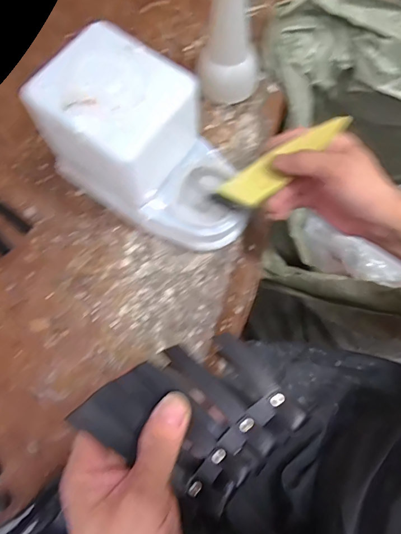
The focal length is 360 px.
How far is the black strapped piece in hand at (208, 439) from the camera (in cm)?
21.7
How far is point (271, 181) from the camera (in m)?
0.323
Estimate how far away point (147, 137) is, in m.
0.279
